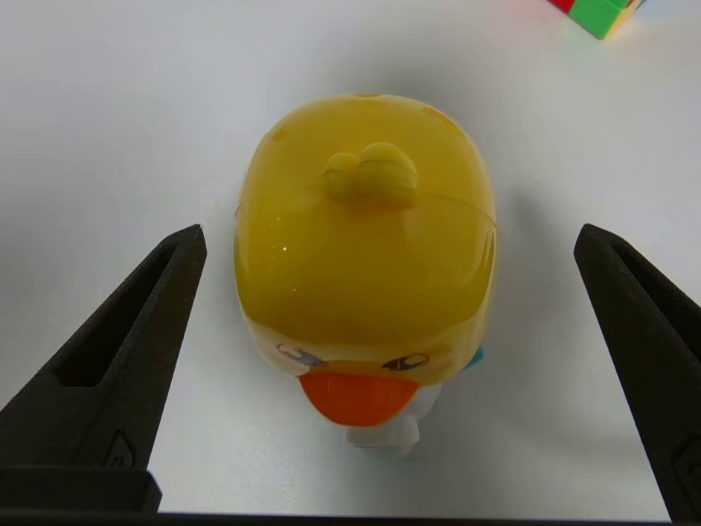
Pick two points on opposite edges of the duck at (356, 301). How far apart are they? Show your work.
Actual span: about 5.8 cm
Endpoints: (339, 425), (386, 95)
Span in pixels = sqrt((386 - 339)^2 + (425 - 95)^2) = 333 px
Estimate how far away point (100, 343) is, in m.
0.083
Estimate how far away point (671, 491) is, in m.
0.079
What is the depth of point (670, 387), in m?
0.080
